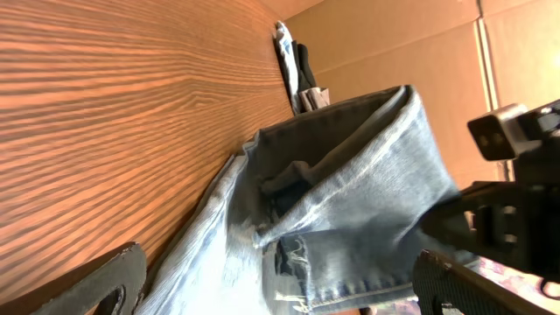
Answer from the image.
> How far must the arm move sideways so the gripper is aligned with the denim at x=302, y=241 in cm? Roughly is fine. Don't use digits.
Right: two centimetres
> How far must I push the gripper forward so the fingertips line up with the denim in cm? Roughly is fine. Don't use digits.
Twelve centimetres
